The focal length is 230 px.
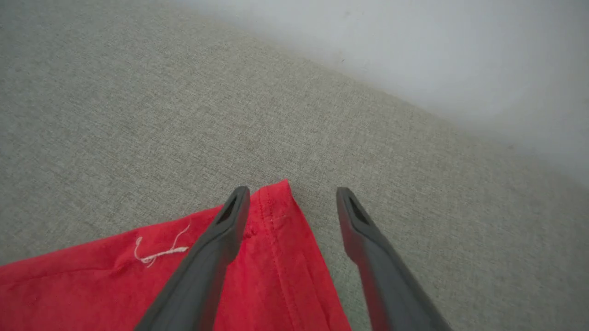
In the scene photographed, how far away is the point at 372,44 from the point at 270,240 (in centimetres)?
27.8

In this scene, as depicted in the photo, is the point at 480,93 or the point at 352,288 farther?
the point at 480,93

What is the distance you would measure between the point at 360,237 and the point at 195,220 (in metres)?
0.096

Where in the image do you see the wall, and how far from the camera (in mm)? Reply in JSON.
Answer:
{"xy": [414, 46], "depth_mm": 267}

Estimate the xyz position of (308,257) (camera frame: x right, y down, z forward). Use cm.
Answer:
(1.0, 5.7, 13.8)

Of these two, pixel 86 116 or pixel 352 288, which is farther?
pixel 86 116

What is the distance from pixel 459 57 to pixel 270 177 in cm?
26.3

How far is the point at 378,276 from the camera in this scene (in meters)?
0.068

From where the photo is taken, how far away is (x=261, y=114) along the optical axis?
0.607 feet

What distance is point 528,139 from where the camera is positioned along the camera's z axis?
292 mm

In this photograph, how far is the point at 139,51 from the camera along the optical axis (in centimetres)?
20.1

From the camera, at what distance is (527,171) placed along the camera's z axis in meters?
0.208

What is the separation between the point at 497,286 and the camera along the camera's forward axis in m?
0.147

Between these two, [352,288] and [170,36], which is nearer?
[352,288]

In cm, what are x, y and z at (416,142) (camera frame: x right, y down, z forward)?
(10.8, -1.9, 19.8)

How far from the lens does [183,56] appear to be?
206 mm

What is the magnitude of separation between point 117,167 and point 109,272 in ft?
0.217

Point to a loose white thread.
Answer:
[172, 249]

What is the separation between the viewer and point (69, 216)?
12.9 centimetres
